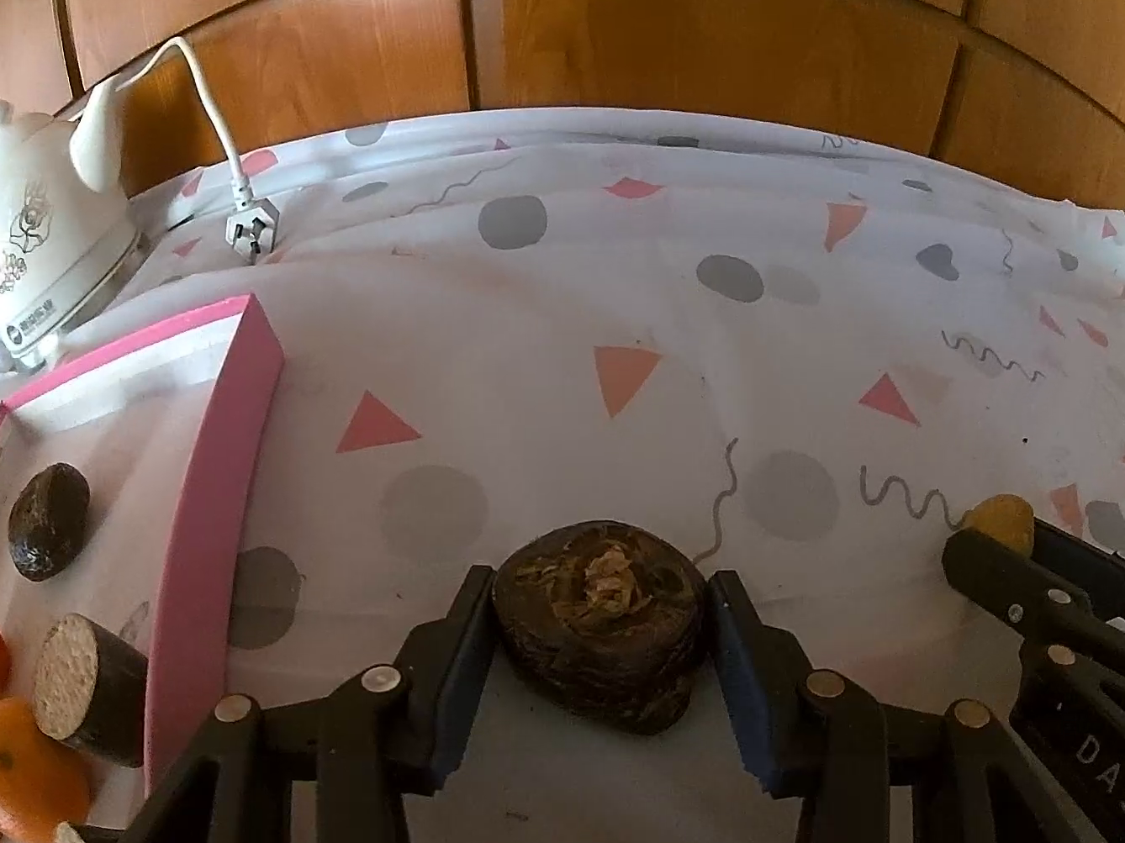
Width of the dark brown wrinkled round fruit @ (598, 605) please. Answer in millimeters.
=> The dark brown wrinkled round fruit @ (598, 605): about 46 millimeters.
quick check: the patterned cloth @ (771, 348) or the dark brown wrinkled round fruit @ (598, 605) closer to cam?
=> Closer: the dark brown wrinkled round fruit
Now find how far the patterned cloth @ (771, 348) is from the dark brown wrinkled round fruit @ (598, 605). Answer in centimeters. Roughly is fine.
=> roughly 13 centimeters
